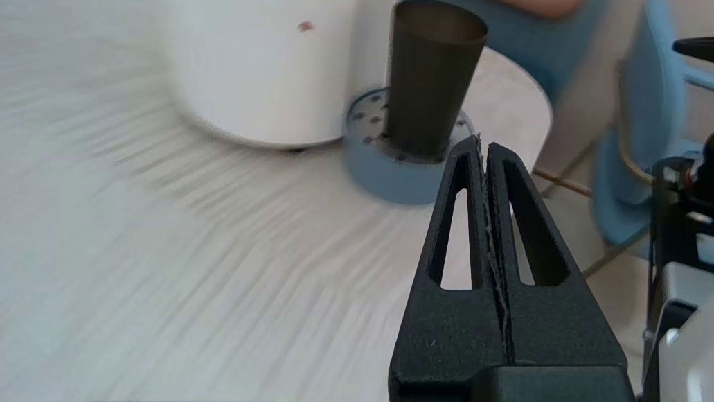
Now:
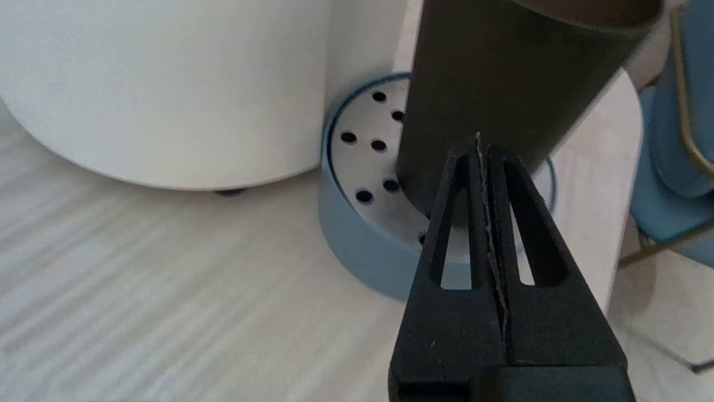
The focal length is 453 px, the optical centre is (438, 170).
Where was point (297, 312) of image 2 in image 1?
[333, 206]
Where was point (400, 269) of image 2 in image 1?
[387, 177]
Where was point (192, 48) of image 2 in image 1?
[291, 65]
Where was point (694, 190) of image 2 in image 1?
[636, 198]
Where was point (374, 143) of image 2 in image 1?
[373, 119]
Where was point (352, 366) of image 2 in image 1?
[363, 230]
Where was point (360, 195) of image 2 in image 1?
[366, 140]
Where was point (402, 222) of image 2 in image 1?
[387, 151]
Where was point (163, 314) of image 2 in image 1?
[266, 203]
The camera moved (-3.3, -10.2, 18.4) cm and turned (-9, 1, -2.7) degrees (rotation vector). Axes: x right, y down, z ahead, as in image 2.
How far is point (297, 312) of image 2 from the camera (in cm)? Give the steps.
In image 1: (333, 206)
Lens distortion: small
Without the rotation = (333, 206) rotated by (9, -1, 2.7) degrees = (325, 130)
Disparity in y = 130 − 312 = -182 px
Pixels from centre = 130 − 170 = -40 px
Depth = (focal length × move down − pixels from centre × move ahead) ÷ disparity = (453 × (-10.2) − (-40) × 18.4) ÷ (-182) = (-4620.6 − (-736)) ÷ (-182) = -3884.6 ÷ (-182) = 21.3 cm
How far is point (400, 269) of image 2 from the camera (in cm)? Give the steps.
In image 1: (387, 177)
Lens distortion: small
Without the rotation = (387, 177) rotated by (9, -1, 2.7) degrees = (380, 103)
Disparity in y = 103 − 269 = -166 px
Pixels from centre = 103 − 170 = -67 px
Depth = (focal length × move down − pixels from centre × move ahead) ÷ disparity = (453 × (-10.2) − (-67) × 18.4) ÷ (-166) = (-4620.6 − (-1232.8)) ÷ (-166) = -3387.8 ÷ (-166) = 20.4 cm
